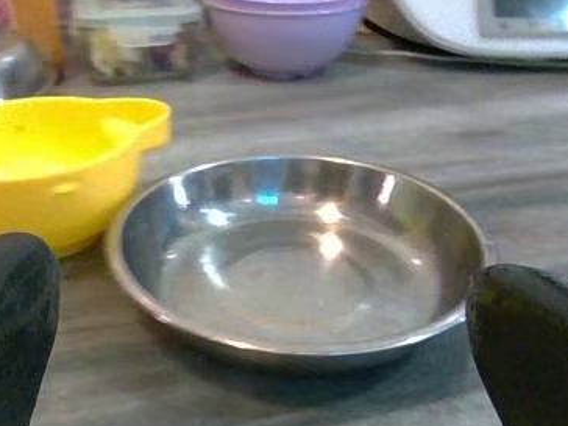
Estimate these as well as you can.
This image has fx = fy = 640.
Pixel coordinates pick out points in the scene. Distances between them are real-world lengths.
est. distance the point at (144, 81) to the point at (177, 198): 26.7 cm
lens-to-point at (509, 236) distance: 33.7 cm
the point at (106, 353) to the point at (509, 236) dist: 21.3 cm
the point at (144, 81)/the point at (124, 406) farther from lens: the point at (144, 81)
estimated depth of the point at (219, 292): 28.0 cm
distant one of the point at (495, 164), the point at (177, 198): the point at (495, 164)
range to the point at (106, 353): 24.3 cm
